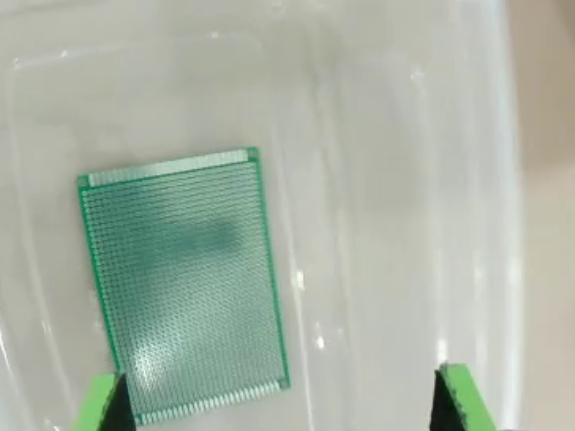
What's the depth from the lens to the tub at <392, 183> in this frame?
I'd estimate 247 mm.
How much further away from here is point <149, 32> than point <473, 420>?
By about 112 mm.
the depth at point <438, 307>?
About 228 mm.
